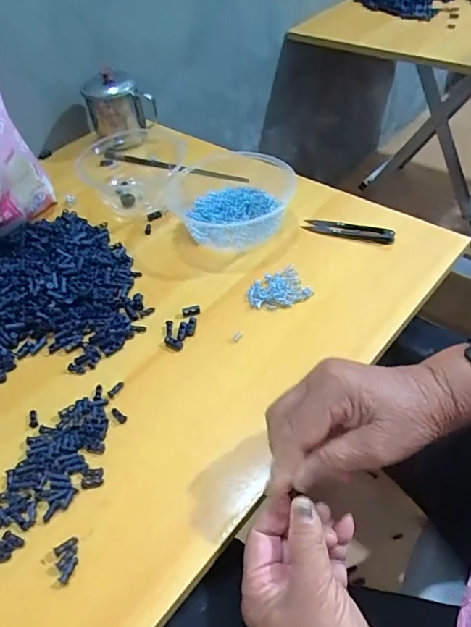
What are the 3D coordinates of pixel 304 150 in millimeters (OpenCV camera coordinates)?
(194, -457, 1316)

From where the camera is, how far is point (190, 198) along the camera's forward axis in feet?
1.960

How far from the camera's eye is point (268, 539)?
31.4cm

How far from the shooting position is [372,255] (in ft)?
1.719

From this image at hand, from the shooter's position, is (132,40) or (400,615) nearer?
(400,615)

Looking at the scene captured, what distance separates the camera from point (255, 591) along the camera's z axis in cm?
29.4

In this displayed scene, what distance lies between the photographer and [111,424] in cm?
39.6

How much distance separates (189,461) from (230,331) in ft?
0.453

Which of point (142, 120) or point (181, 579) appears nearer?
point (181, 579)

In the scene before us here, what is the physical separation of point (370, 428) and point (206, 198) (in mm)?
374

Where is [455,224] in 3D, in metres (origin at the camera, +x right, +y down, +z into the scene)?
(0.617, -0.249, 1.314)

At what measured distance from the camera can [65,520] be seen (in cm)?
34.8

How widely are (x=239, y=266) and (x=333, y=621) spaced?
346 mm

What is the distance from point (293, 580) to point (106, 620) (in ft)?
0.412

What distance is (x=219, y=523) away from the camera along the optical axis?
0.333m

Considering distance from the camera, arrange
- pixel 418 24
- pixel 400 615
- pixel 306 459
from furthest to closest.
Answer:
1. pixel 418 24
2. pixel 400 615
3. pixel 306 459

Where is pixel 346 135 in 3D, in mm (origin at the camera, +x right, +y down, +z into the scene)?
(338, -545, 1434)

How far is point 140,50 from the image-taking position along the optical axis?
2.531 feet

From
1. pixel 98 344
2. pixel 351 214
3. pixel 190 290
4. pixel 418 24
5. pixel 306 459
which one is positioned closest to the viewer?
pixel 306 459

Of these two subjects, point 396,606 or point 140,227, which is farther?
point 140,227

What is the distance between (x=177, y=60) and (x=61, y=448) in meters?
0.702

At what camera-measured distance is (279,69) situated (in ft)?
3.540
